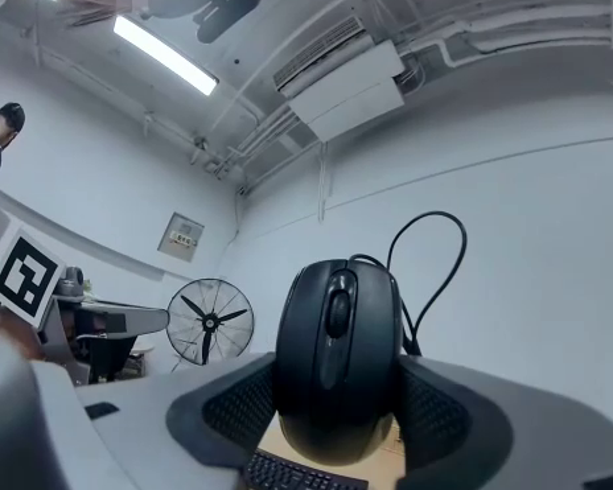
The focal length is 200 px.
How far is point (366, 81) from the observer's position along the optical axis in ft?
4.00

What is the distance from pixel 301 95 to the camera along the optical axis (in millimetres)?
1448

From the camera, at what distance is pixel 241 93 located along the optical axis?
1.59 m

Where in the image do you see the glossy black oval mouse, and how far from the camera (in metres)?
(337, 355), 0.086 metres

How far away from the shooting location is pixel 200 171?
2.64 meters

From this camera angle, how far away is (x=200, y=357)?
4.997ft

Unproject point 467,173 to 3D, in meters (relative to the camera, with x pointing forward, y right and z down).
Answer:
(0.905, 0.906, -0.432)

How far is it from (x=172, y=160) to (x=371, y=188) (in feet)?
8.44

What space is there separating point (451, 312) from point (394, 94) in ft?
5.10

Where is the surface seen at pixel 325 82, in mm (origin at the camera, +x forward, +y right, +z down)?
(1312, 110, -1251)

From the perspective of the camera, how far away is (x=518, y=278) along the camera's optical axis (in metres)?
0.56

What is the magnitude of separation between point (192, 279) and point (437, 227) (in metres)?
2.67

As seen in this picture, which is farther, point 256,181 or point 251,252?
point 256,181

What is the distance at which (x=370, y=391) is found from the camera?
0.08 meters

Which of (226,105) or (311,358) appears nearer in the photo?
(311,358)

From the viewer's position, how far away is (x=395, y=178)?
1.27 m

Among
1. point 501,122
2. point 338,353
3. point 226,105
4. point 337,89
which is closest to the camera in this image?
point 338,353

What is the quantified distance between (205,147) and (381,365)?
2.59 metres
